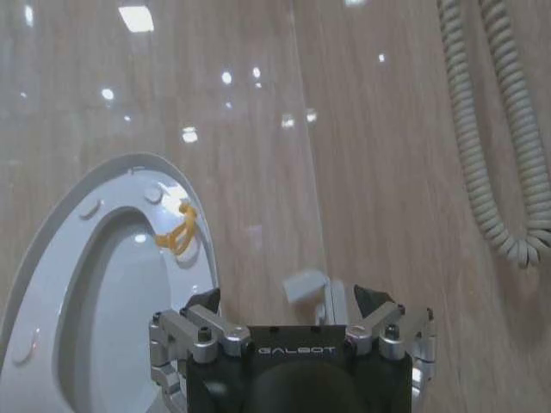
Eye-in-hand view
Relative to the camera, the coiled grey hose at x=469, y=153 sits at a depth of 22.1 centimeters.
Relative to the camera, the point at x=95, y=200 sits at a depth of 59.8 centimeters.
Taking depth into account, the coiled grey hose at x=469, y=153 and the point at x=95, y=200 are 66.0 centimeters apart.
Looking through the camera, the point at x=510, y=329 is about 25.3 centimeters away.
In this image, the depth of the point at x=65, y=31 is roughly 80.6 centimeters.
